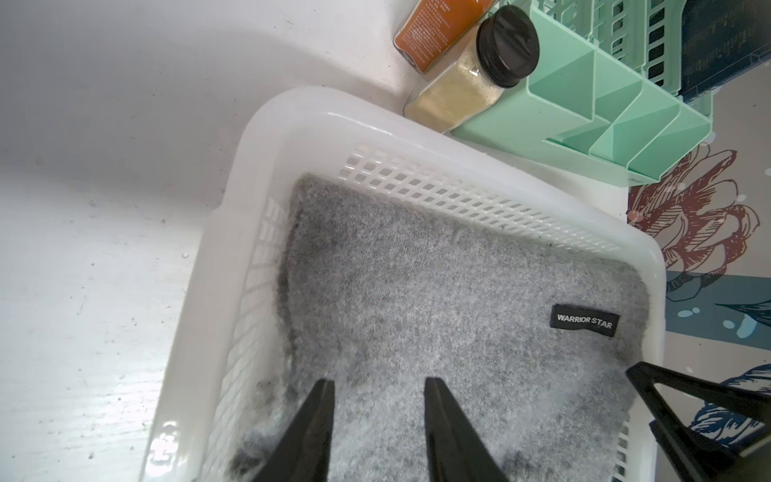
In the approach direction, what's the distance between the fingertips and the basket near (317,131)? Tell me briefly.
6.8 centimeters more.
depth of the mint green organiser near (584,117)
Tell me briefly.
The mint green organiser sits about 22.4 centimeters away.
How far ahead of the fingertips is the black tag, measured along the gripper's pointing direction? Tell me briefly.
Close to 10.0 centimeters.
Tell me if the tool tip is pointed at the basket near (317,131) with no more than 4 centimeters of miss. True or false?
false
